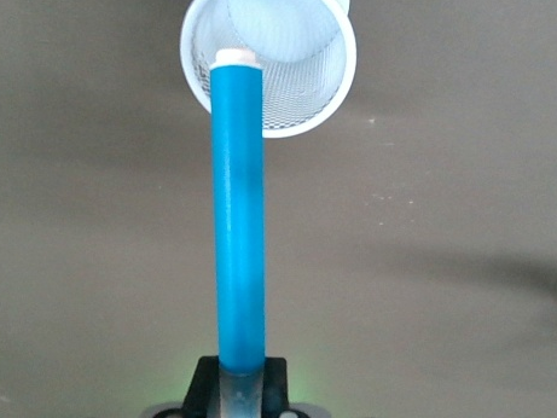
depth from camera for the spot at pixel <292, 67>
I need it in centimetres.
Around 32.6 cm.
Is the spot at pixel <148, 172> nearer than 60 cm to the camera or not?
Yes.
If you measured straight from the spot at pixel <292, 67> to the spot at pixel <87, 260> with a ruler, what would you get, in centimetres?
Around 31.1 cm.
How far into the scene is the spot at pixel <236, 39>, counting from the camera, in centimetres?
Around 31.8 cm.
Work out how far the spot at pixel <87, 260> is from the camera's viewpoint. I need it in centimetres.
Around 49.2 cm.
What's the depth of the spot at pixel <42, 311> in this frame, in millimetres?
Around 555 mm.
